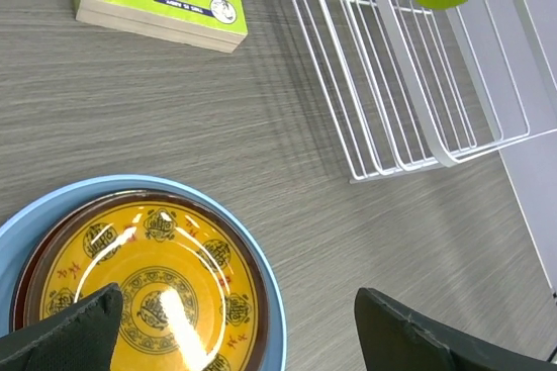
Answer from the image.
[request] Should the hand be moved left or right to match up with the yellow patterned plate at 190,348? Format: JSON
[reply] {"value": "left"}
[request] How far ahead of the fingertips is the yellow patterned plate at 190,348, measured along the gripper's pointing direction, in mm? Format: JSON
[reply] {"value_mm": 30}
